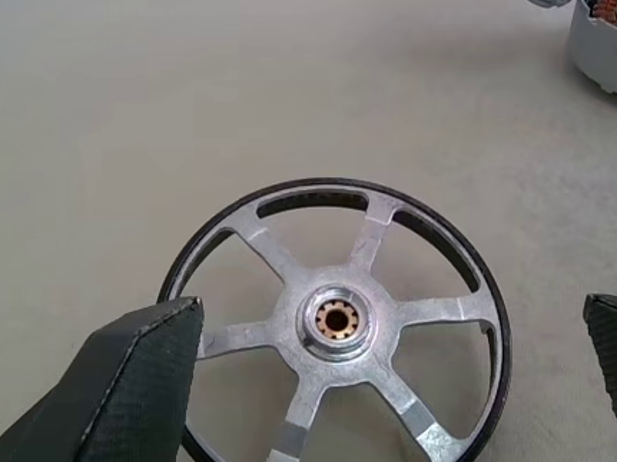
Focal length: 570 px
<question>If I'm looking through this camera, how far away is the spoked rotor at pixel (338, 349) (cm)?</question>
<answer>Seen from the camera, the spoked rotor at pixel (338, 349) lies at a depth of 9.6 centimetres.</answer>
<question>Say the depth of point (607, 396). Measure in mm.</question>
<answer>The range from the camera to point (607, 396) is 107 millimetres.</answer>
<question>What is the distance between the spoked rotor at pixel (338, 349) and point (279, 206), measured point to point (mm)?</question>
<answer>distance from the spoked rotor at pixel (338, 349) to point (279, 206) is roughly 35 millimetres</answer>
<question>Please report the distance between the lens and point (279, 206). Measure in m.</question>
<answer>Point (279, 206) is at a depth of 0.118 metres.</answer>
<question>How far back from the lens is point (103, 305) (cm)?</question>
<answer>The camera is separated from point (103, 305) by 13.6 centimetres.</answer>
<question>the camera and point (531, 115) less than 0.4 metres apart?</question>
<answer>Yes</answer>
